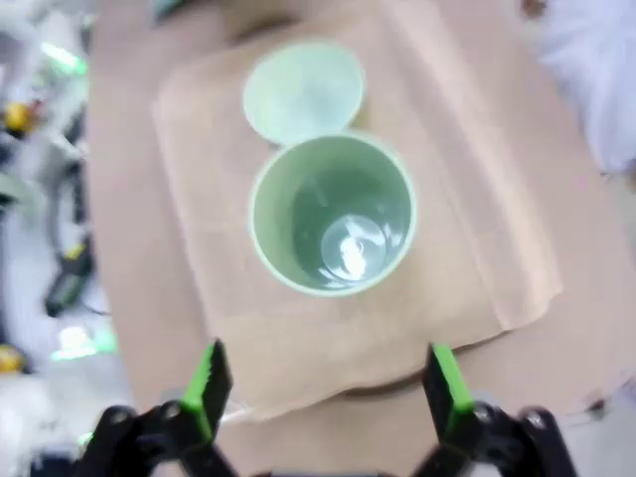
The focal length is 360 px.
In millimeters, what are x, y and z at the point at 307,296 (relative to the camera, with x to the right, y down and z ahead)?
(-14, 46, 334)

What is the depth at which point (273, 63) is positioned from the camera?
318 millimetres

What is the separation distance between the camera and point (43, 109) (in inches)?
26.08

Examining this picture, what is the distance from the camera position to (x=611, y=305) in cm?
28.2

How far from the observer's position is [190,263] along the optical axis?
0.368m

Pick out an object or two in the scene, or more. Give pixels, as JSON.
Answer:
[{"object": "cup", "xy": [330, 213]}]

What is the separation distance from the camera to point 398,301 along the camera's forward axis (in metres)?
0.316

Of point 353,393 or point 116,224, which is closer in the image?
point 353,393

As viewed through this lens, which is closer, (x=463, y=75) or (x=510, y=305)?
(x=510, y=305)

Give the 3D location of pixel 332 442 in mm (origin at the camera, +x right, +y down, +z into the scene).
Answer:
(10, 194, 323)

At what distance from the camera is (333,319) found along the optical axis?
0.326 metres

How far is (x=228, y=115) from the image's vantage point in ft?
1.219

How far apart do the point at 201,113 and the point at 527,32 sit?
0.401 m

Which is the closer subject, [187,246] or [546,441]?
[546,441]

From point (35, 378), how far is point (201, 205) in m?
0.356

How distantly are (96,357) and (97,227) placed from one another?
253 millimetres

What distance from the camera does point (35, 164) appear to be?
1.919 feet

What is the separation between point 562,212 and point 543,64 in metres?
0.177
